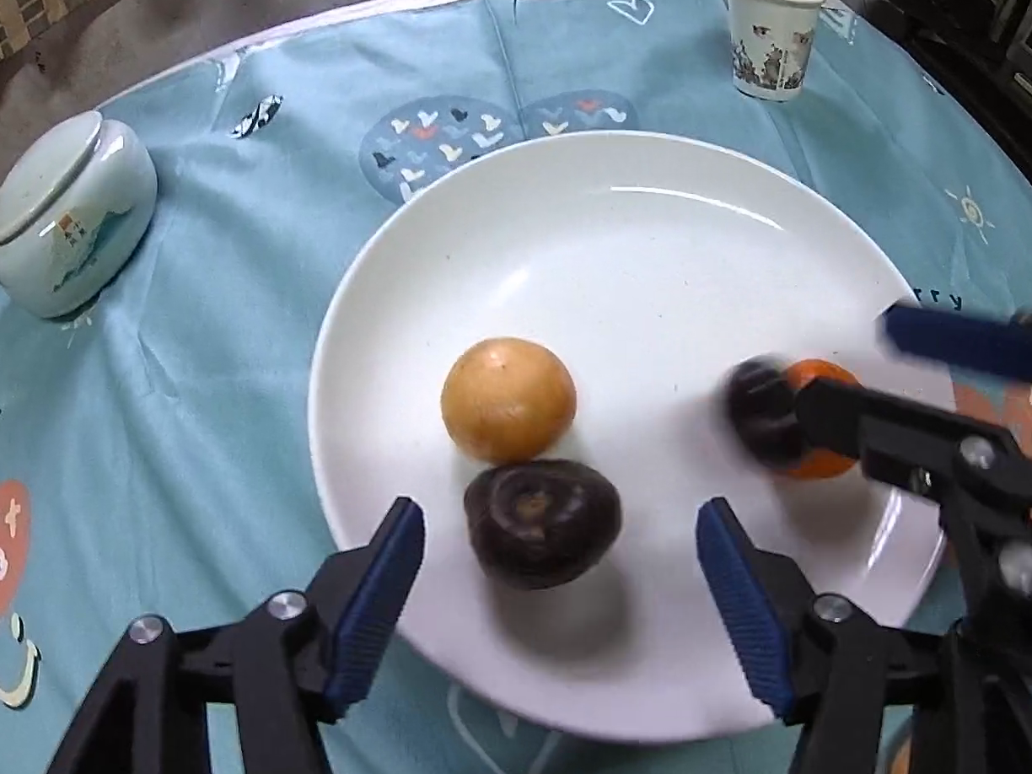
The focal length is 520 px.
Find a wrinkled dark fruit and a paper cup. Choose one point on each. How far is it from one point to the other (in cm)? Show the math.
Wrinkled dark fruit: at (541, 518), depth ≈ 14.3 cm
Paper cup: at (771, 12), depth ≈ 25.5 cm
Offset in the image plane ≈ 30.8 cm
Depth offset = 25.5 - 14.3 = 11.2 cm
Total distance = √(offset in the image plane² + depth offset²) = √(30.8² + 11.2²) = 32.8 cm
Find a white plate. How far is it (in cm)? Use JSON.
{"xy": [658, 260], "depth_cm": 23.1}
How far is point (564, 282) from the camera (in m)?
0.224
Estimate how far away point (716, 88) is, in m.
0.313
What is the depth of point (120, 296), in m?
0.220
